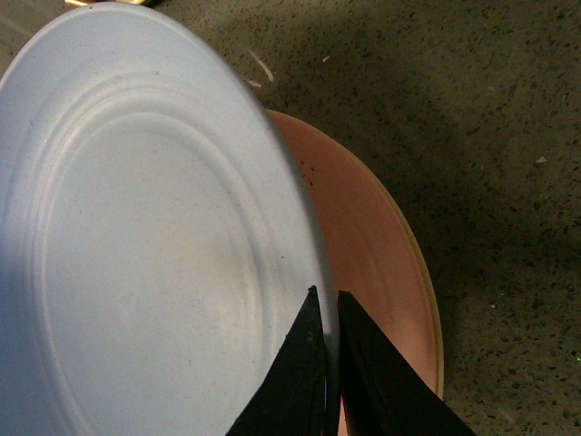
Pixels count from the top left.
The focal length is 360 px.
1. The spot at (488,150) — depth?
about 14.9 cm
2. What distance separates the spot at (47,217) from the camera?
about 18.7 cm
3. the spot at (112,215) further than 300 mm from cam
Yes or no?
no
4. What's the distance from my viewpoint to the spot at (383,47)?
about 18.0 cm
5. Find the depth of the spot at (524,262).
about 13.8 cm
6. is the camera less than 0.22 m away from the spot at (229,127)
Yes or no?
yes
